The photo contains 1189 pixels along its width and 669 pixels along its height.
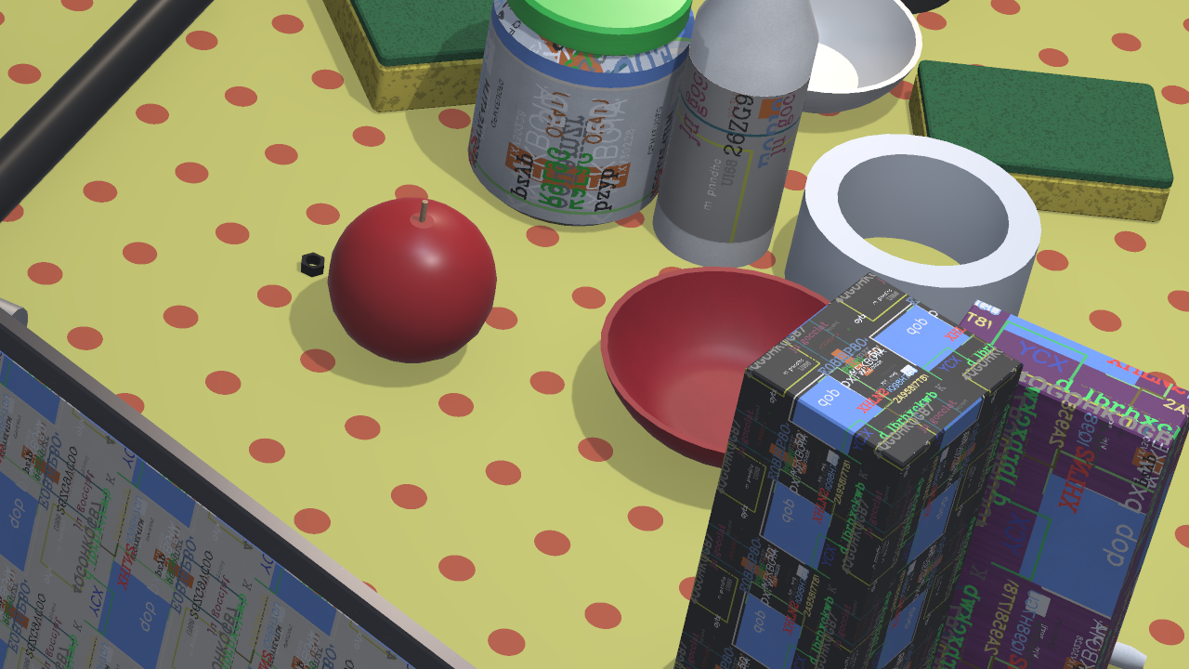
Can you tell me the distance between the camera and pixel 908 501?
138.5 cm

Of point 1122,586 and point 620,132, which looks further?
point 620,132

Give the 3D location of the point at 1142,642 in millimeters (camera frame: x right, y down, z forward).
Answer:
(222, 125, 1588)

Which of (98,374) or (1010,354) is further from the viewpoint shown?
(98,374)

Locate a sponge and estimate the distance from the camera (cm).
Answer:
[1052, 135], 179.5 cm

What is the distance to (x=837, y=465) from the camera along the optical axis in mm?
1380

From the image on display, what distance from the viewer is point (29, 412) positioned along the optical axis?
4.224ft

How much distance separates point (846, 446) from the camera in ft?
4.505

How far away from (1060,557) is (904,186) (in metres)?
0.309

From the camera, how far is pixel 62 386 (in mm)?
1273

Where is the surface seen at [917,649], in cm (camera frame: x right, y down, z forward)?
(12.2, 12.0, 148.5)

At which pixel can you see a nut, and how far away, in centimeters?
(312, 260), 168.5 centimeters

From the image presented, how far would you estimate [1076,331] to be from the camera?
173.3 cm

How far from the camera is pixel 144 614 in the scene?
128.2cm

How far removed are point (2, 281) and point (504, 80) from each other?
23.3 centimetres

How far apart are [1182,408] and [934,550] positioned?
0.105 metres

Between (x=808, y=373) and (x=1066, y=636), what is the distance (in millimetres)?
181

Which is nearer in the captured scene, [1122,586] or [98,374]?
[1122,586]

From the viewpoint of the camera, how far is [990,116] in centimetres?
179.9
